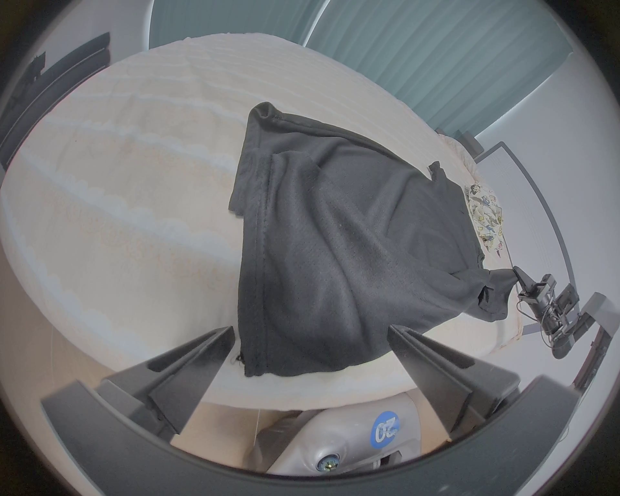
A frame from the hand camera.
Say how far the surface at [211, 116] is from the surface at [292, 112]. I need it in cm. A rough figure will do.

About 11 cm.

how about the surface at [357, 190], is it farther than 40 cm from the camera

nope

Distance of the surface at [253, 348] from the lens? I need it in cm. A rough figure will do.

Estimated at 9 cm.

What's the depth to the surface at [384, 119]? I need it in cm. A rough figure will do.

38 cm, roughly.

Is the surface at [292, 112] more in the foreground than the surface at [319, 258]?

nope

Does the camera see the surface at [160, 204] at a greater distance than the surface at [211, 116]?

nope

